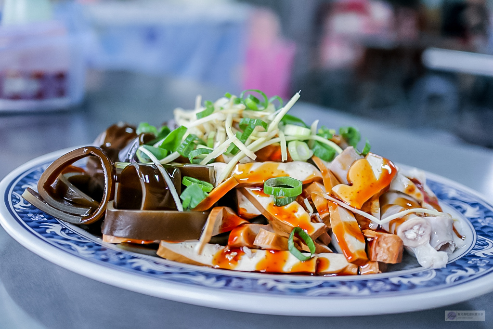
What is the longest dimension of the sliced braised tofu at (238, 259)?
6.0 centimetres.
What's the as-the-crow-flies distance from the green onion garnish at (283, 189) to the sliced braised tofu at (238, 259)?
4.0 centimetres.
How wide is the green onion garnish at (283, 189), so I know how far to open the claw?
1.6 centimetres.
